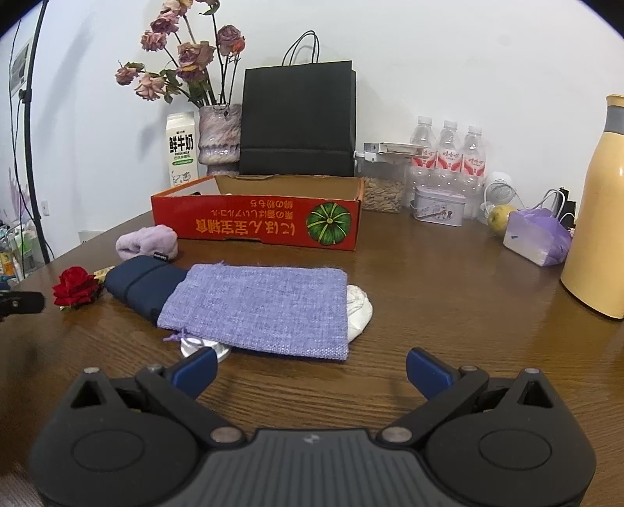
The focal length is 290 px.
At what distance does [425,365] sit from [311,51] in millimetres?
743

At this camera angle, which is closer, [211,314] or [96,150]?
[211,314]

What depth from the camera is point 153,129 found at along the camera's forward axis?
0.731 m

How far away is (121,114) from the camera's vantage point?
722 millimetres

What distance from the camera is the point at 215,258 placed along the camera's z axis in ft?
1.180

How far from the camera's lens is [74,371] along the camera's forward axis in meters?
0.165

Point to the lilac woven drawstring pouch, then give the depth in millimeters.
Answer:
(265, 306), 220 millimeters

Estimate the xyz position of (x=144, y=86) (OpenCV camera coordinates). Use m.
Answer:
(-0.373, -0.427, 0.449)

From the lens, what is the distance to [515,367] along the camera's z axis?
189 mm

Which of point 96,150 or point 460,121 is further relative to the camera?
point 96,150

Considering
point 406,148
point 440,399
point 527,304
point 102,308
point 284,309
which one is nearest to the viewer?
point 440,399

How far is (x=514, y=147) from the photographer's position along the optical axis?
1.728ft

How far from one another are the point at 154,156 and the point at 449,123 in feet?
2.814

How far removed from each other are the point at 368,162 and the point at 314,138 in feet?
0.406

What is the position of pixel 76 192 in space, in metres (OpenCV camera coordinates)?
(-1.055, -0.391, 0.922)

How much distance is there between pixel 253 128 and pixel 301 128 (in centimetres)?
11.2

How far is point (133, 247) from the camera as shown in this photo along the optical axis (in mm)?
316

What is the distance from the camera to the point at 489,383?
8.0 centimetres
